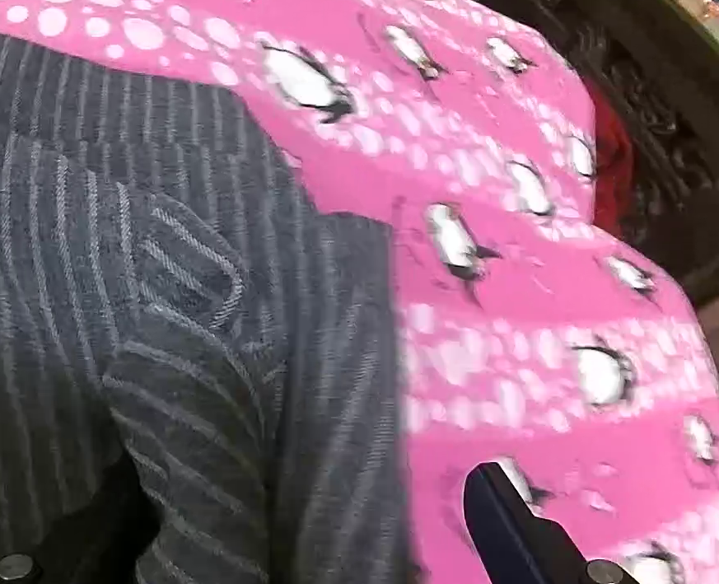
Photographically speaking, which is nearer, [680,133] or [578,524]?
[578,524]

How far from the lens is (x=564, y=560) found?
7.7cm

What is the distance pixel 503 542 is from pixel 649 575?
0.23 meters

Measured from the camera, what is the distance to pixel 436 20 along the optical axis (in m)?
0.39

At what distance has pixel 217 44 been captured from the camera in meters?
0.21

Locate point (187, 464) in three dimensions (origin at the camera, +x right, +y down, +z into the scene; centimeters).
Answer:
(-3.6, 3.6, 9.9)

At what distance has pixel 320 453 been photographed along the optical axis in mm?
125

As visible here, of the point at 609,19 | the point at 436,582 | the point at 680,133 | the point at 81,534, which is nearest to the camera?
the point at 81,534

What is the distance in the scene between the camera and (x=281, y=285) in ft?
0.49

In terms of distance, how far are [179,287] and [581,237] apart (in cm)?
33.1

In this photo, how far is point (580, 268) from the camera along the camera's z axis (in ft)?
1.12

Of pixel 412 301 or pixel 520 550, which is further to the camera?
pixel 412 301

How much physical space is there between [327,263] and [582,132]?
0.47 metres

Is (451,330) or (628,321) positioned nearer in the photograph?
(451,330)

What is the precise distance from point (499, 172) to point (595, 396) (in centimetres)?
15.5

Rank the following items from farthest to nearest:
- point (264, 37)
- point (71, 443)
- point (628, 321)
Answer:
point (628, 321) > point (264, 37) > point (71, 443)

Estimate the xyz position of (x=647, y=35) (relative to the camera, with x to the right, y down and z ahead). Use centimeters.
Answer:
(49.5, -44.5, 67.8)

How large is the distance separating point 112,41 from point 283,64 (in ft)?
0.29

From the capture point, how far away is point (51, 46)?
154 mm

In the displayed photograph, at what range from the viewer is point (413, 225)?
26.3cm

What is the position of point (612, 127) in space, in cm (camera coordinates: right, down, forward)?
(32.8, -21.7, 57.3)

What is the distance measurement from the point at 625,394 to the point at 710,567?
5.75 inches

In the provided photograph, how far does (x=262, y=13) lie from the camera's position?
24.5 centimetres
